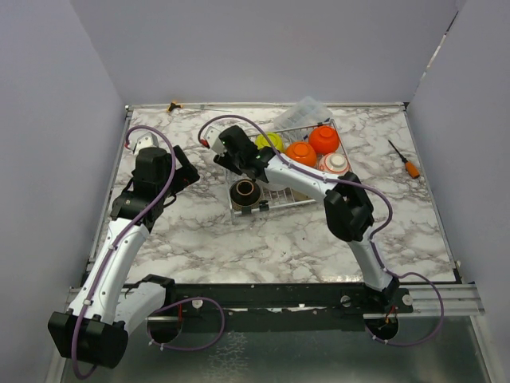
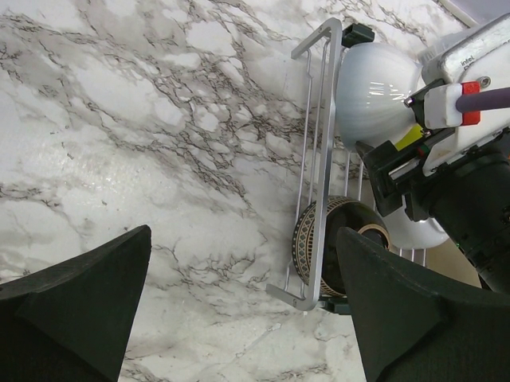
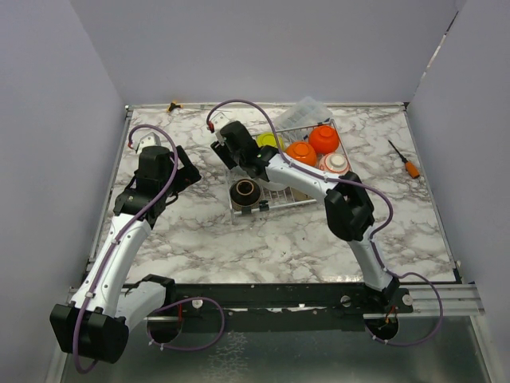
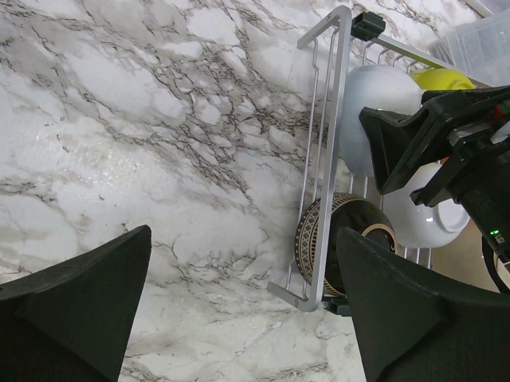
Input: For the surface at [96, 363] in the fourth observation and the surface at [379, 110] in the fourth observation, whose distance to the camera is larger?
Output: surface at [379, 110] in the fourth observation
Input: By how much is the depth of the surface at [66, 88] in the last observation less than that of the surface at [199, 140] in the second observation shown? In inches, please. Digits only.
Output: 2.4
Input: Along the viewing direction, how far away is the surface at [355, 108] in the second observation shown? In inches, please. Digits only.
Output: 11.7
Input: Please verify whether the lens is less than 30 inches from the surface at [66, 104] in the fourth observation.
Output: yes
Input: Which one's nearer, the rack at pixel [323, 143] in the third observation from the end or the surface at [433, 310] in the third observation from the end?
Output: surface at [433, 310] in the third observation from the end
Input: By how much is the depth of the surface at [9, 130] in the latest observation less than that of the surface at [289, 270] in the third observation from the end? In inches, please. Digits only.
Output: 4.6
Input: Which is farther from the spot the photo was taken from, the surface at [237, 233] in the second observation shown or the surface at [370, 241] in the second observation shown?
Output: surface at [237, 233] in the second observation shown
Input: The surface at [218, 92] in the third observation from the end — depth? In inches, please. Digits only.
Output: 14.2
